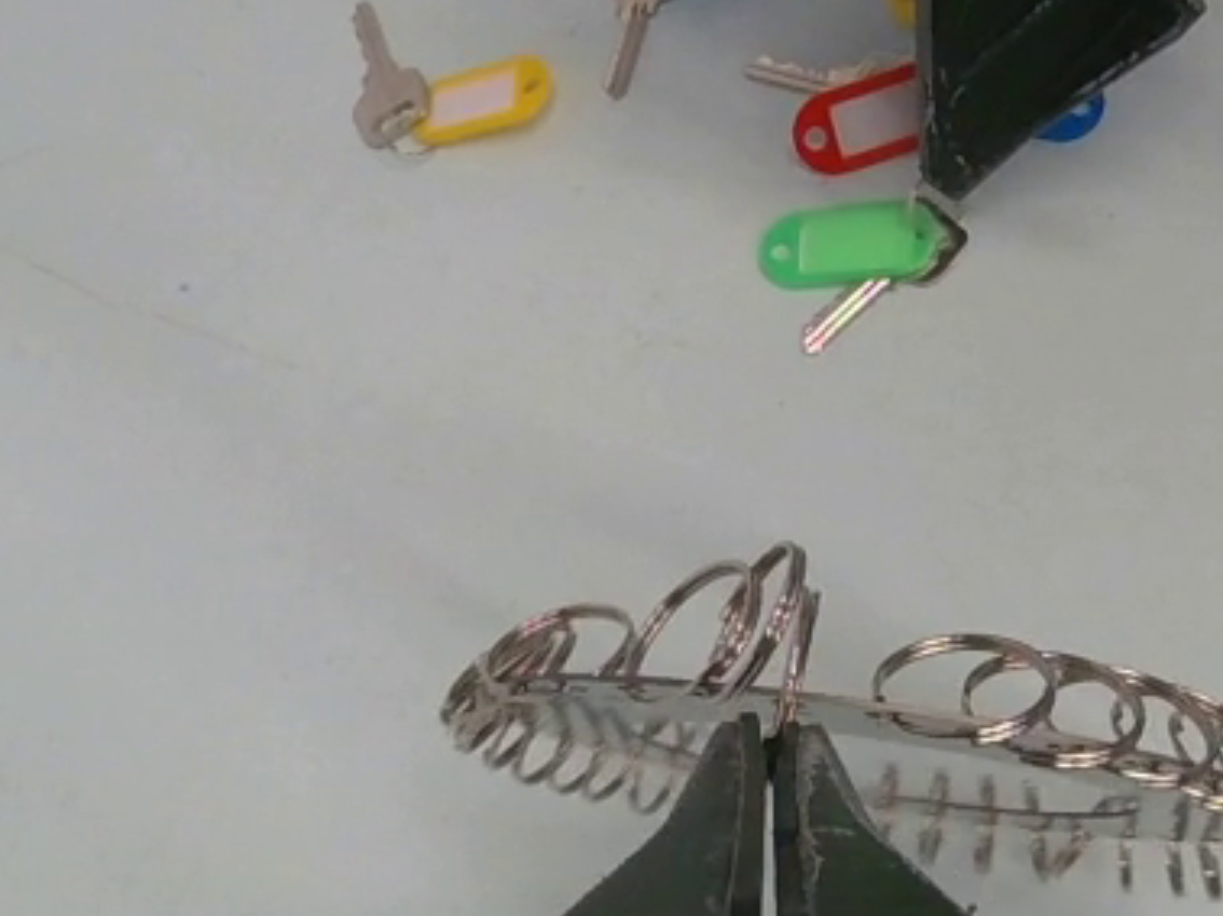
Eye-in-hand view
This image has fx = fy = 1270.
Operator: Could the gripper sweep through the whole left half of the photo and hit the green tag at (813, 250)?
Robot: No.
Operator: Does the yellow-tagged key at (490, 98) sit sideways between the green tag at (813, 250) and the image's right edge?
Robot: No.
Operator: Turn this picture upside down. Is the yellow-tagged key at (490, 98) then on the left or right of the red-tagged key at (855, 124)?
Robot: Right.
